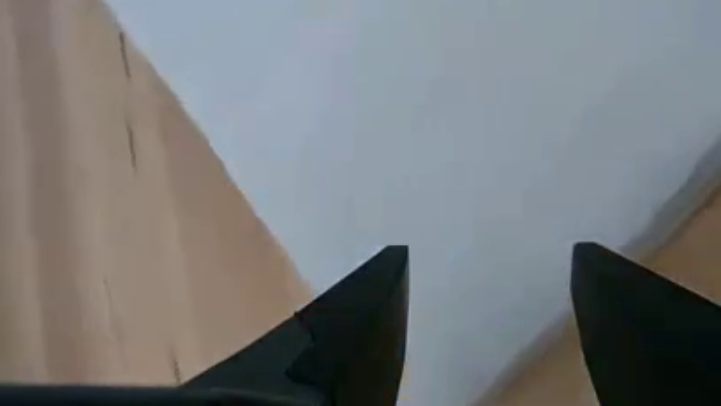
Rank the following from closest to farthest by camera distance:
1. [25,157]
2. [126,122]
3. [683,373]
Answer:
[683,373] < [126,122] < [25,157]

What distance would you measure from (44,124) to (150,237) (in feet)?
0.319

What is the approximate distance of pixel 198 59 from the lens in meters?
0.220

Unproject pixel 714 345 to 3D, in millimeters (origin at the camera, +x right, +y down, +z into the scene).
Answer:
(41, 17, 61)

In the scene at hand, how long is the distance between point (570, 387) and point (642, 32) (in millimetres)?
88

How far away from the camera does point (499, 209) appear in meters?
0.145

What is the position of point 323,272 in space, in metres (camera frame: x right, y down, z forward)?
(-0.010, 0.020, 0.174)

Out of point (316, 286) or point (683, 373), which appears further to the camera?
point (316, 286)

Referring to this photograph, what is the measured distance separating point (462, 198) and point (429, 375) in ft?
0.153

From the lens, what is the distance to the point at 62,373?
0.816 ft

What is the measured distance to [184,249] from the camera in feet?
0.711

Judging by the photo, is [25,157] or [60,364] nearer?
[60,364]

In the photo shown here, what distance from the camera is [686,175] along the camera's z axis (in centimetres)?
12.1

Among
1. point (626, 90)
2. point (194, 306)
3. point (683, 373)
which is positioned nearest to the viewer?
point (683, 373)

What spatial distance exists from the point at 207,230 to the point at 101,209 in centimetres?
6.3

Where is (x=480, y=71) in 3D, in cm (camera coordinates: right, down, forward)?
(3.3, -3.6, 15.4)

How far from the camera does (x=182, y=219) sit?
0.718ft

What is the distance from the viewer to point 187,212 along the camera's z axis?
0.218m

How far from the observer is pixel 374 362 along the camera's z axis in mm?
75

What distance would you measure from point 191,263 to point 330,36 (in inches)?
3.71

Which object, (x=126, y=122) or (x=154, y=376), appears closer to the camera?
(x=154, y=376)

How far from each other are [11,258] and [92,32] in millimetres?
108

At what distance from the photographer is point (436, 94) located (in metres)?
0.161
